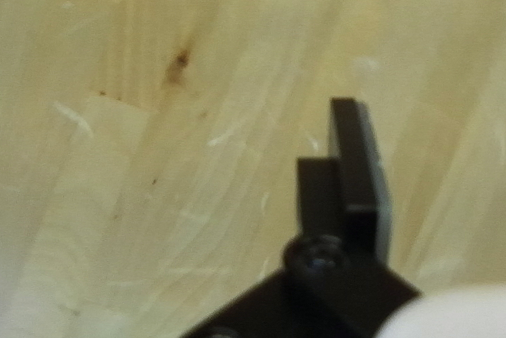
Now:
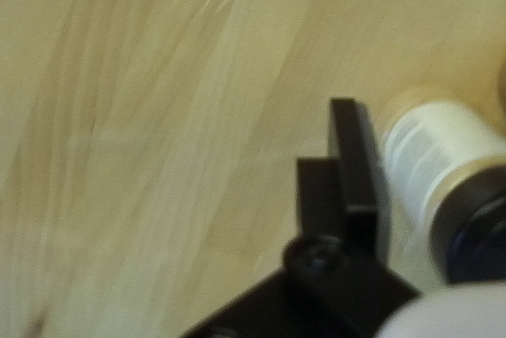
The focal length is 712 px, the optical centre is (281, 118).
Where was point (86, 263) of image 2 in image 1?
out of view
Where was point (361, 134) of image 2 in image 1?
on the gripper
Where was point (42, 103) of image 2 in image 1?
out of view
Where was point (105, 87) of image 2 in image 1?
out of view
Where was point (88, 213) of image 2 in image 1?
out of view
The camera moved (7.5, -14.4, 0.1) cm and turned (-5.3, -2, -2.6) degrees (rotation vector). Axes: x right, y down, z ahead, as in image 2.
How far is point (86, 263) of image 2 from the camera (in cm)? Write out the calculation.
Match in image 1: out of view, so can't triangulate
Depth ≈ 30.4 cm
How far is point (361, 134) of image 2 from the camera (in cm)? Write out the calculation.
Match in image 1: it moves with the camera, so can't triangulate
Depth ≈ 12.7 cm
